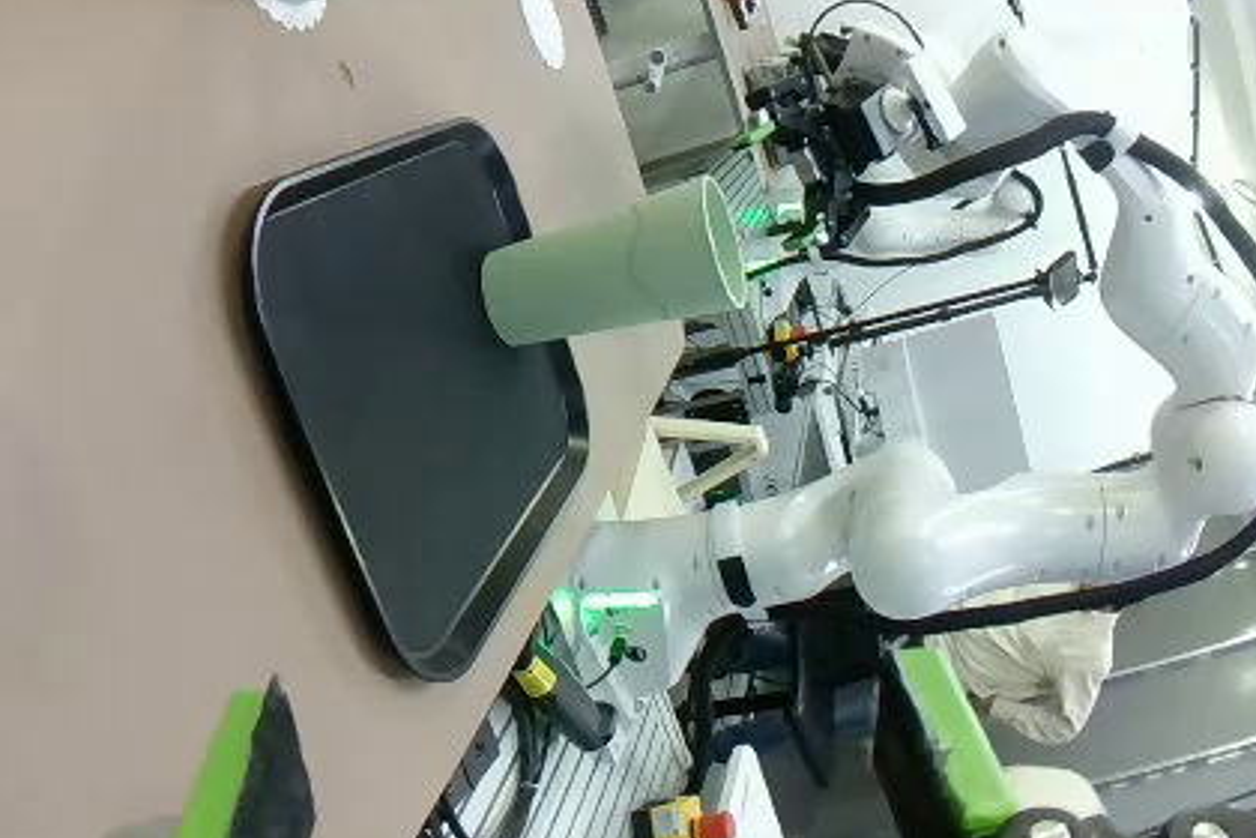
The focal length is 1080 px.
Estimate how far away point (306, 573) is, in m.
0.454
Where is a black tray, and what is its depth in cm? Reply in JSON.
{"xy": [438, 435], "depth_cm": 59.4}
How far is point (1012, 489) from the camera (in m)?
0.960
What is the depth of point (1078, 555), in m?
0.921
